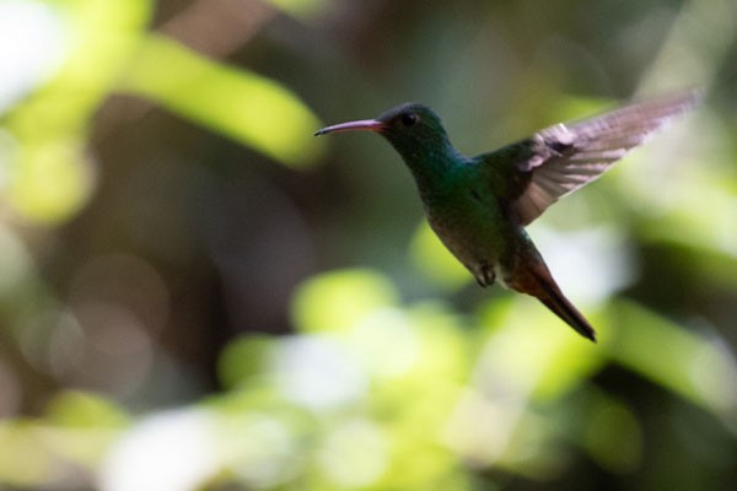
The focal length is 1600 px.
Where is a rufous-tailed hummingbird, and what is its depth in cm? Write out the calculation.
Location: (511, 187)
Edge pixels: (319, 131), (699, 98)
Apparent size = √((699 − 319)² + (131 − 98)²) = 381 px
Actual size ≈ 10.3 cm
Distance = focal length × actual size ÷ apparent size = 1600 × 10.3 ÷ 381 = 43.3 cm
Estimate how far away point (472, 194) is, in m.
0.44
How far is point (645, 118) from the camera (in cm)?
41.2
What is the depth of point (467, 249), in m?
0.42
